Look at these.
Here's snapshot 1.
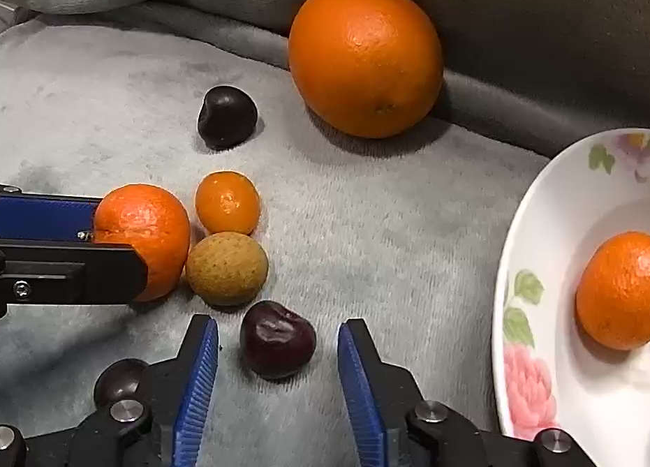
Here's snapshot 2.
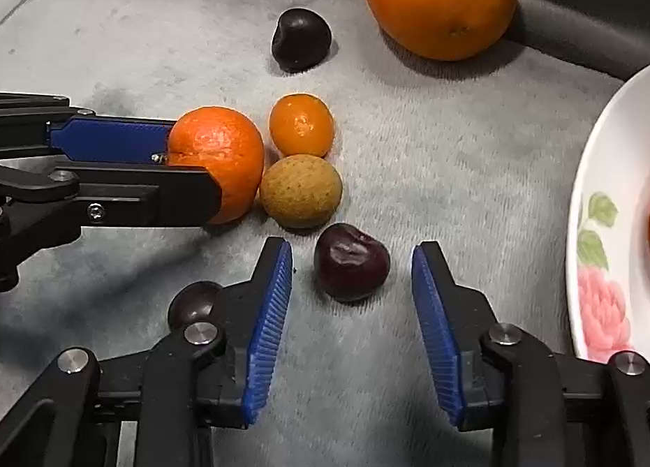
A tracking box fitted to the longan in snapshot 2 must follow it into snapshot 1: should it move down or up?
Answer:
down
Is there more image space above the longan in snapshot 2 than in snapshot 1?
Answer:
no
